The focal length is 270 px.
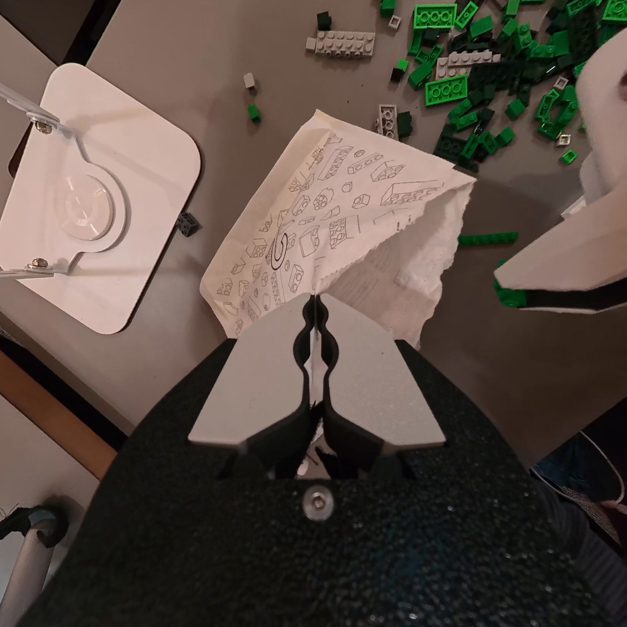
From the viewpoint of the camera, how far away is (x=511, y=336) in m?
0.249

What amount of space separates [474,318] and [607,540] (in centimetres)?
19.3

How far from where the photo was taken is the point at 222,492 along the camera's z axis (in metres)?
0.051

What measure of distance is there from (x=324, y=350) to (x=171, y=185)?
0.255 metres

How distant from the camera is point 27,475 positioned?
0.282 metres

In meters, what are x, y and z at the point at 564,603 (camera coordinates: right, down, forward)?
(0.038, 0.043, 0.040)

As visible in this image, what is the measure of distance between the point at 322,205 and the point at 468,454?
0.163 metres

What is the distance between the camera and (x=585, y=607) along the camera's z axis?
0.041 m

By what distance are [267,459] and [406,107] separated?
28.4 cm

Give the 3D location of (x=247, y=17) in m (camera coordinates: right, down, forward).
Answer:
(-0.056, -0.255, 0.235)

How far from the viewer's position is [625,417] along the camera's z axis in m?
0.242

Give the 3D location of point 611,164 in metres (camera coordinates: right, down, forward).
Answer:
(0.075, -0.037, 0.067)

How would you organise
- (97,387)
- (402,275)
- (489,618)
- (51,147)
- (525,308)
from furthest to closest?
1. (97,387)
2. (51,147)
3. (402,275)
4. (525,308)
5. (489,618)

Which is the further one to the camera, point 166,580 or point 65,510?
point 65,510

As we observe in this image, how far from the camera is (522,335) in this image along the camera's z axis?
248 mm

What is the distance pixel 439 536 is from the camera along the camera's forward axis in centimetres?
4.5

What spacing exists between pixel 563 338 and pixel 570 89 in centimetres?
20.0

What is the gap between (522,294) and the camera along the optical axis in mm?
98

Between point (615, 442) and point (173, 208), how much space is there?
46.3 cm

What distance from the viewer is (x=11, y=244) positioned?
0.961ft

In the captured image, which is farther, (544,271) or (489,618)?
(544,271)

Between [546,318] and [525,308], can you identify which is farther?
[546,318]

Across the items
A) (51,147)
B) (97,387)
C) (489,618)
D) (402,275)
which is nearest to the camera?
(489,618)
